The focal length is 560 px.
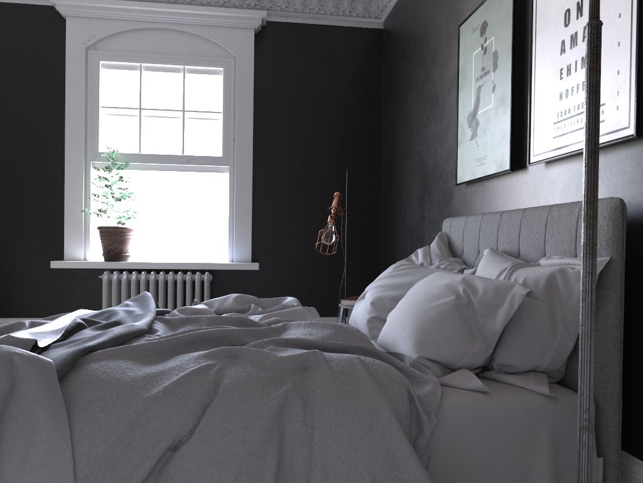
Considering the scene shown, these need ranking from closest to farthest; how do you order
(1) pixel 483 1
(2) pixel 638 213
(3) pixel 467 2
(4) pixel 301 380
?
1. (4) pixel 301 380
2. (2) pixel 638 213
3. (1) pixel 483 1
4. (3) pixel 467 2

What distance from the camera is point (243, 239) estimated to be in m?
5.75

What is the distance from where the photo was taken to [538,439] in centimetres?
197

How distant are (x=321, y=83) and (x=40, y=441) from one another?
5002 millimetres

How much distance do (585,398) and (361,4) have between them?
554 cm

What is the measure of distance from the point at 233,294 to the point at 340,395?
1.44 metres

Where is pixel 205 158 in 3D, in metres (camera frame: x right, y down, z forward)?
(-1.19, -0.96, 5.71)

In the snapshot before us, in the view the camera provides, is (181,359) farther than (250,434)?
Yes

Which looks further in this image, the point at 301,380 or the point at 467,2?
the point at 467,2

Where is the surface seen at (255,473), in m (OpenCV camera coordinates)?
(-0.20, 0.68, 1.71)

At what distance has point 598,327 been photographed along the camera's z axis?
2064mm

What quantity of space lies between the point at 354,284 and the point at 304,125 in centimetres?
179

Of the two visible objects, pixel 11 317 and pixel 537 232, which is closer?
pixel 537 232

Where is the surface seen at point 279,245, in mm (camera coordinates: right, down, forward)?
(-452, -75, 5939)

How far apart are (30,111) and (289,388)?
500 cm

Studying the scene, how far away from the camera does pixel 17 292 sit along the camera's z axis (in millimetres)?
5587

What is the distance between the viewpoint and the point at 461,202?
12.5ft

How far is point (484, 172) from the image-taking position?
3329mm

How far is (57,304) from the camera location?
5.64 meters

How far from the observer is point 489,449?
1.95 metres

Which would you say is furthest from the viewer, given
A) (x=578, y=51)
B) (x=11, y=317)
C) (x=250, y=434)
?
(x=11, y=317)

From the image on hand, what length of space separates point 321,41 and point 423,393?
192 inches

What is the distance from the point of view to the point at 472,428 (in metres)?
1.94
